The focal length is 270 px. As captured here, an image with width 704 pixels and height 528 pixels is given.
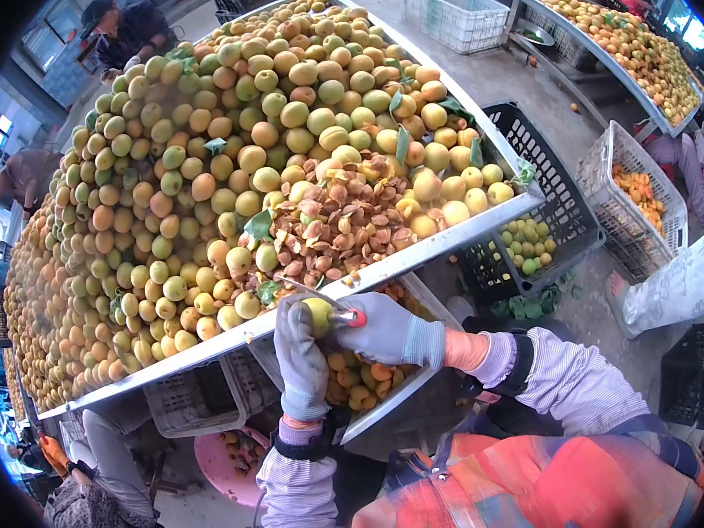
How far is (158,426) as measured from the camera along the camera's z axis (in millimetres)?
509

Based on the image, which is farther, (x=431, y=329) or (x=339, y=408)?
(x=339, y=408)

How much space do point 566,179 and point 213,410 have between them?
4.380 ft

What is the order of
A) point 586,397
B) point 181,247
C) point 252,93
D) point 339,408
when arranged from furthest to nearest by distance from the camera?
point 181,247 > point 252,93 > point 339,408 > point 586,397

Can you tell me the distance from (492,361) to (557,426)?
0.143 m

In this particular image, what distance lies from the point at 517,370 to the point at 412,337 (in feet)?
0.399

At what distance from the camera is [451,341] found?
247 millimetres

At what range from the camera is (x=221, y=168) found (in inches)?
14.70

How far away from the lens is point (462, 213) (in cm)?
36.2

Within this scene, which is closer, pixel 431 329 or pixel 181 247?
pixel 431 329

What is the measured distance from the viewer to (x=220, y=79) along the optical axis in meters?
0.334

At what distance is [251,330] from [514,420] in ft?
1.401

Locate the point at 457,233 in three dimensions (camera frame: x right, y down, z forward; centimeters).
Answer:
(13.6, -4.0, 33.1)

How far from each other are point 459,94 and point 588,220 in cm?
49.7

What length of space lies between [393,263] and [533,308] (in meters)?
0.671

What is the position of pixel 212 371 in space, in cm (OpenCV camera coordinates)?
(-47.3, 35.9, 77.0)

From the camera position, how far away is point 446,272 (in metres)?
0.802

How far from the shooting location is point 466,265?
2.512 feet

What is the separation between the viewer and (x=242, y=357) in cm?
64.3

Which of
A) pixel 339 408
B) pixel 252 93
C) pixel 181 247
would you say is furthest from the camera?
pixel 181 247

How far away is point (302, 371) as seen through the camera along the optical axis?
24.8 centimetres

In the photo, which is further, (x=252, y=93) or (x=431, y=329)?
(x=252, y=93)

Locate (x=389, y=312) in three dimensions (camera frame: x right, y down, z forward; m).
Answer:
(0.037, 0.048, 0.265)
